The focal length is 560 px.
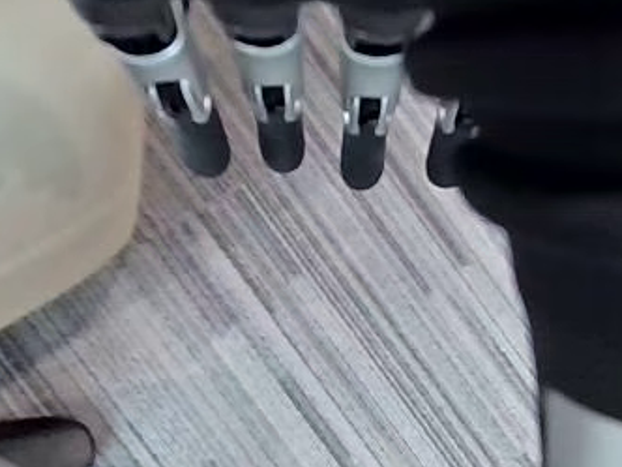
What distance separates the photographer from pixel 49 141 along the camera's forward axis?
278 millimetres

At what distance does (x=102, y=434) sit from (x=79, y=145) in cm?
34.8

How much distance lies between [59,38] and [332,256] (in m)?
0.46

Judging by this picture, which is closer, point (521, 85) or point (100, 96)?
point (521, 85)

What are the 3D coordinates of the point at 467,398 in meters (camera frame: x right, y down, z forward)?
(0.192, 0.202, 0.664)

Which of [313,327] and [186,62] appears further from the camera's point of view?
[313,327]

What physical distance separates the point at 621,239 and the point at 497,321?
2.264 ft

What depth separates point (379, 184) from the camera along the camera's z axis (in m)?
0.71

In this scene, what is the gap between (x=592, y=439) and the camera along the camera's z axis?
0.248ft

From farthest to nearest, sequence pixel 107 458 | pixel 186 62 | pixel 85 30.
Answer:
pixel 107 458 → pixel 85 30 → pixel 186 62

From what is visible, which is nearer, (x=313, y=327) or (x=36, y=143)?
(x=36, y=143)

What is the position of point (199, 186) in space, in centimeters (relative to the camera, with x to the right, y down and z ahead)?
(-12.0, -5.0, 63.3)

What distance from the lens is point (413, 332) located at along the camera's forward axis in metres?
0.67

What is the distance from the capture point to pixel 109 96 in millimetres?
284

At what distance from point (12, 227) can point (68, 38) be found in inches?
5.16

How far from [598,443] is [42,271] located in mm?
407

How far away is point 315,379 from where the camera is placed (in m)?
0.61

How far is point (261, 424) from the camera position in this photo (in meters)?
0.58

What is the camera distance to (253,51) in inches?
5.64

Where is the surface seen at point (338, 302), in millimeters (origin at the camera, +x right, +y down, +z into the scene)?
(32, 81, 647)

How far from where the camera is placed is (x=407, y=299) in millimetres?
677

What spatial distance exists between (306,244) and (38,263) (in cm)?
31.4

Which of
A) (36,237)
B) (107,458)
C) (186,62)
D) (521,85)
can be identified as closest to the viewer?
(521,85)
